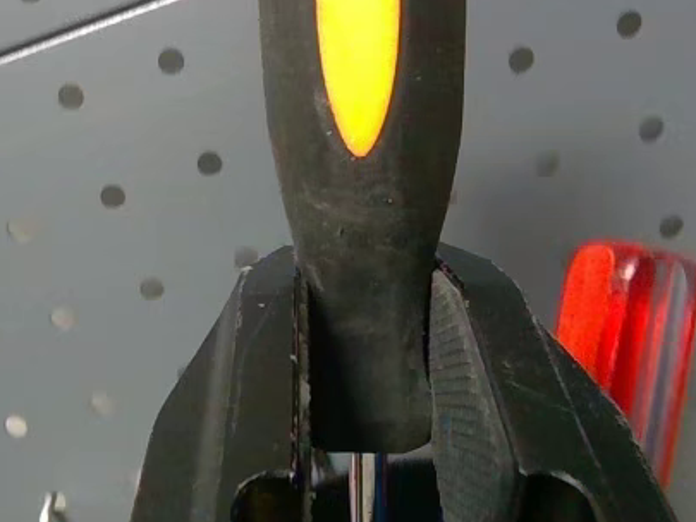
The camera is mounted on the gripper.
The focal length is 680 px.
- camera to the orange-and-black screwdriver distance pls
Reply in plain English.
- Looks like 7.3cm.
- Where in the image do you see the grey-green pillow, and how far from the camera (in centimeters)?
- This photo doesn't show any grey-green pillow.
